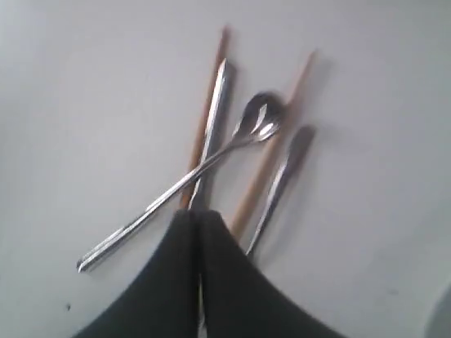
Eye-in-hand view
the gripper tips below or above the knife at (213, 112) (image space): below
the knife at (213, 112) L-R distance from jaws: 2 centimeters right
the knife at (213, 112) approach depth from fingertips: 18 centimeters
